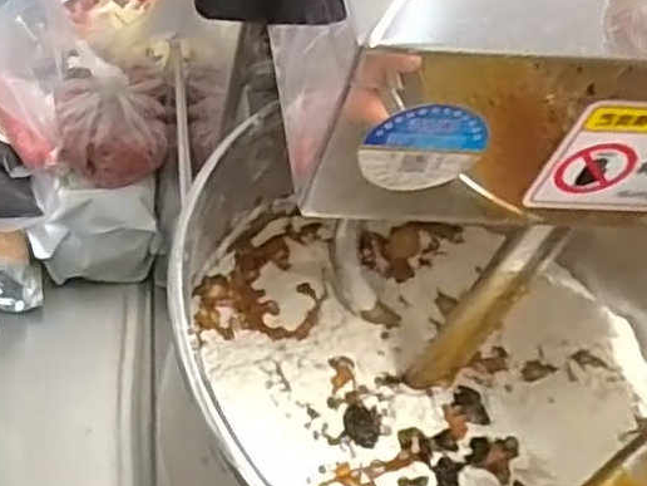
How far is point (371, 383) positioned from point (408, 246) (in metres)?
0.095

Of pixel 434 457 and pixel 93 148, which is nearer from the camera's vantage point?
pixel 434 457

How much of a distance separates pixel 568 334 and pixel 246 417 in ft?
0.673

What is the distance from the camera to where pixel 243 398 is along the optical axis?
16.99 inches

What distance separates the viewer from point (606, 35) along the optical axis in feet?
0.819

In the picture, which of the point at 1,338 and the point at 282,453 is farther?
the point at 1,338

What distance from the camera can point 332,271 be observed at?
502 mm

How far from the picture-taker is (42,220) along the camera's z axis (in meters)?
0.634

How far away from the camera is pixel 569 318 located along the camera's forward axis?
52.7 centimetres

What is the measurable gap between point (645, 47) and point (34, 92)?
55.2 centimetres

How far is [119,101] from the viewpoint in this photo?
677mm

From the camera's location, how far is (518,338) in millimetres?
512

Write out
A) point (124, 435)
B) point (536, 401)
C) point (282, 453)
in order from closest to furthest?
point (282, 453)
point (536, 401)
point (124, 435)

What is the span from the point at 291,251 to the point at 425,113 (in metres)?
0.249

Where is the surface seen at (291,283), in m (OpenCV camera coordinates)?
(-0.021, 0.023, 0.489)

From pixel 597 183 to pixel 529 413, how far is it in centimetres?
20.6

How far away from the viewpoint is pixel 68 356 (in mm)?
645

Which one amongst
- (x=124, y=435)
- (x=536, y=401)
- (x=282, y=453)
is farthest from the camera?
(x=124, y=435)

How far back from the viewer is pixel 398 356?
483 millimetres

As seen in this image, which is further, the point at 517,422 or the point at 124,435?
the point at 124,435

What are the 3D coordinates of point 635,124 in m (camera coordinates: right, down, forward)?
(0.091, -0.036, 0.279)

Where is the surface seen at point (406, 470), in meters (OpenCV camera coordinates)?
(0.039, 0.115, 0.439)

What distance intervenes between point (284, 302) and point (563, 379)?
0.160 m
